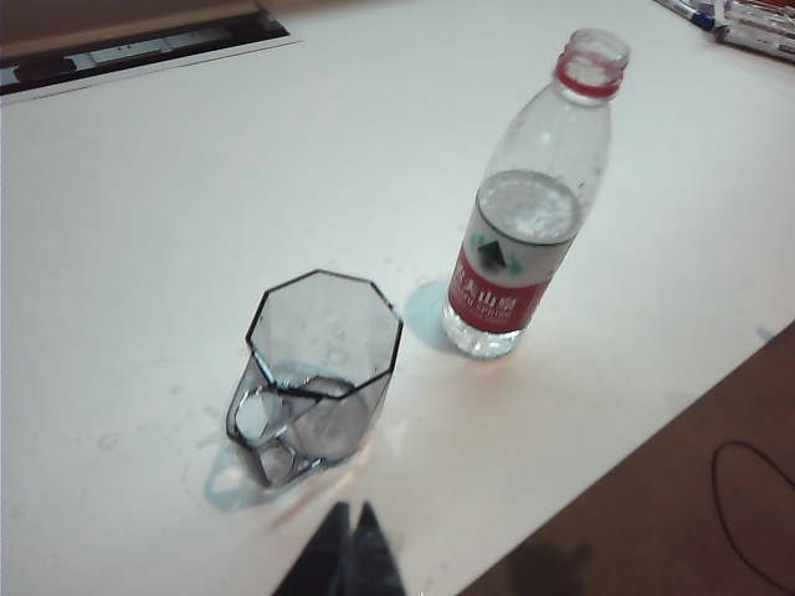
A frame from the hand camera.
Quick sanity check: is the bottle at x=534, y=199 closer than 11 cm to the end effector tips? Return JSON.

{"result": false}

